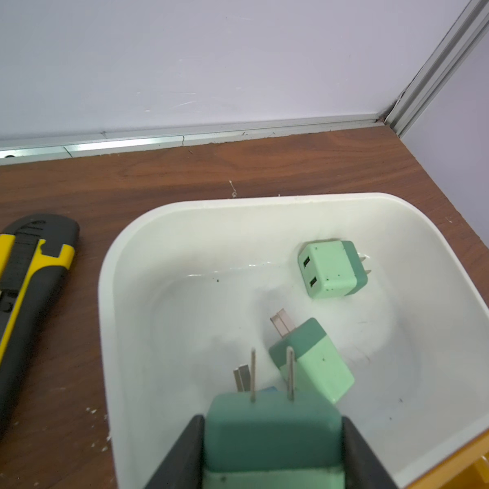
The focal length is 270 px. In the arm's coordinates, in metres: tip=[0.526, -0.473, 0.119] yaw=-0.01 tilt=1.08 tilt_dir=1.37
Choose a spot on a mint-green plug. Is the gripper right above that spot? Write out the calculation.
Mint-green plug: pixel (272, 442)
Spot straight below the gripper: (268, 422)
Offset right in the image ≈ -0.006 m
Offset up in the image ≈ -0.006 m
Image right, in the arm's axes = (cos(yaw), sin(yaw)) = (cos(-0.01), sin(-0.01)) = (1.000, -0.010)
Image up, in the arm's axes = (-sin(yaw), cos(yaw)) = (0.010, 1.000)
Move = offset right × image right + offset up × image up = -0.006 × (1.000, -0.010) + (-0.006) × (0.010, 1.000) = (-0.006, -0.006) m
Goal = tip + move = (0.526, -0.473) + (-0.006, -0.006) = (0.520, -0.479) m
Length of the move = √((-0.006)² + (-0.006)²) = 0.008 m
Lined up (within 0.02 m)? 0.008 < 0.02, so yes
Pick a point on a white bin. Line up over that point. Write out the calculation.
White bin: pixel (130, 263)
Spot straight below the gripper: (268, 422)
Offset right in the image ≈ -0.064 m
Offset up in the image ≈ 0.070 m
Image right, in the arm's axes = (cos(yaw), sin(yaw)) = (cos(-0.01), sin(-0.01)) = (1.000, -0.010)
Image up, in the arm's axes = (-sin(yaw), cos(yaw)) = (0.010, 1.000)
Move = offset right × image right + offset up × image up = -0.064 × (1.000, -0.010) + 0.070 × (0.010, 1.000) = (-0.063, 0.071) m
Goal = tip + move = (0.526, -0.473) + (-0.063, 0.071) = (0.463, -0.402) m
Length of the move = √((-0.063)² + 0.071²) = 0.095 m
Lined up to begin with (within 0.02 m)? 0.095 ≥ 0.02, so no
